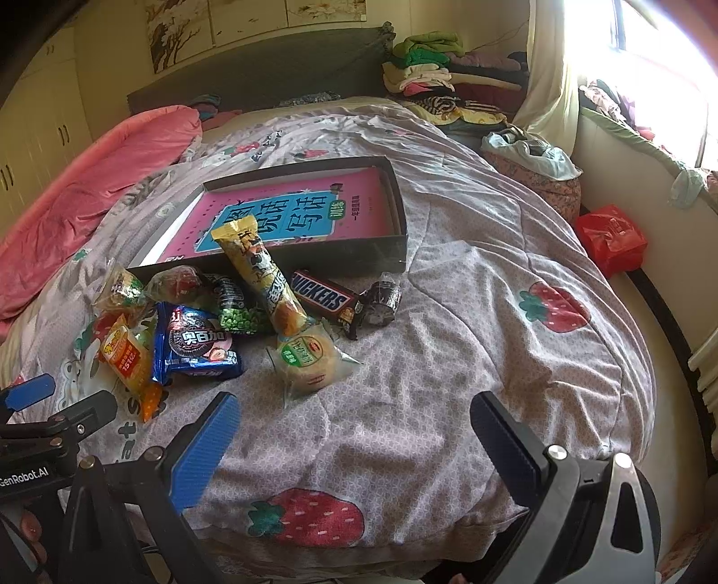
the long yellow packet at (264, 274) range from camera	0.192 m.
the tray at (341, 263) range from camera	0.230 m.
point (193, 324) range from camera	0.179 m.
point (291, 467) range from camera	0.138 m.
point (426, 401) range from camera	0.164 m.
